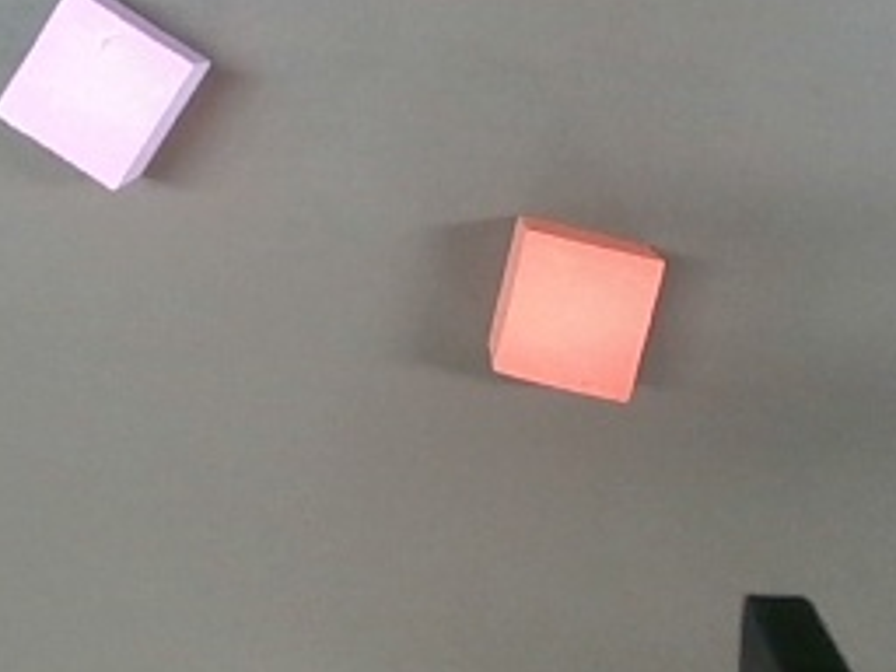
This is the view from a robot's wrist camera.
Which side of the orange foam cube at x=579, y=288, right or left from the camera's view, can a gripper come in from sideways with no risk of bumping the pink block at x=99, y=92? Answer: Right
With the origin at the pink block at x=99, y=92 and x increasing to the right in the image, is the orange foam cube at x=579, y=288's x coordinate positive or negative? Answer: Positive
